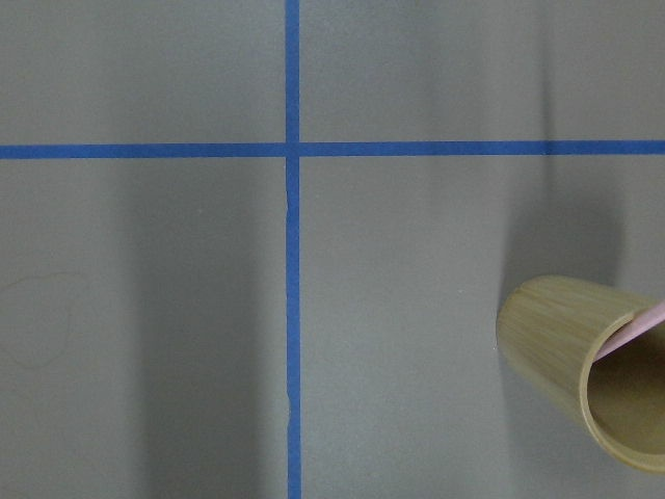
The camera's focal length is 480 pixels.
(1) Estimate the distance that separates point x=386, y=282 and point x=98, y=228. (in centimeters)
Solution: 21.5 cm
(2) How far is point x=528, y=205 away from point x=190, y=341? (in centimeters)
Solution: 26.6 cm
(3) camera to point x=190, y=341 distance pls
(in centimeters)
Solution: 35.7 cm
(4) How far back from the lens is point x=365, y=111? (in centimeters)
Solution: 34.5 cm
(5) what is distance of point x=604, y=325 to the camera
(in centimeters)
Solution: 22.6 cm
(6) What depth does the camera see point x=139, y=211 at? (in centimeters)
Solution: 35.2 cm
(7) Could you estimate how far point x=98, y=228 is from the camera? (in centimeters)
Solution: 35.3 cm
